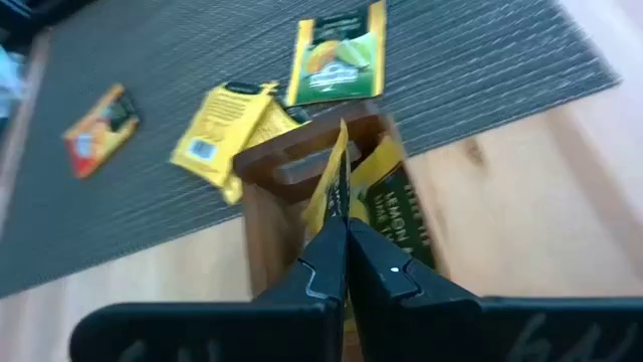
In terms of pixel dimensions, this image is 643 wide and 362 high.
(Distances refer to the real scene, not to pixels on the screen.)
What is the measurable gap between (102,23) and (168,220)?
0.307 metres

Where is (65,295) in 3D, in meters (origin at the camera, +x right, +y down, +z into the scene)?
(-0.194, 0.087, 0.248)

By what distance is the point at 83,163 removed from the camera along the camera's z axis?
0.294 m

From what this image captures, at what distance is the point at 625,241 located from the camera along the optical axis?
135 mm

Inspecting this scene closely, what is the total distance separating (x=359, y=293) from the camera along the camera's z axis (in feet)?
0.282

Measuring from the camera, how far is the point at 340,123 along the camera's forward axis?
0.130 m

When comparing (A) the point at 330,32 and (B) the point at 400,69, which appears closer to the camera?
(B) the point at 400,69

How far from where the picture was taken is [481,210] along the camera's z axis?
0.525 feet

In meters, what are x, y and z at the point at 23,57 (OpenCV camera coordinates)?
(-0.396, -0.166, 0.435)

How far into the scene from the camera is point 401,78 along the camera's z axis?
0.203 m

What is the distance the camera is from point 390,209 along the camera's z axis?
128 mm

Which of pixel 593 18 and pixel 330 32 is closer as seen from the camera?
pixel 593 18

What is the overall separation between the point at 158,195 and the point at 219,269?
86 millimetres

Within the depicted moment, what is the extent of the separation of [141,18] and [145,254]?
0.271m

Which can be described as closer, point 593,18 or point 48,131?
point 593,18

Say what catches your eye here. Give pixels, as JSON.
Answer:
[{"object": "yellow tea sachet", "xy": [339, 175]}]

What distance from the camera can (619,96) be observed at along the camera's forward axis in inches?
6.09

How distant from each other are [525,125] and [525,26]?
0.064 m
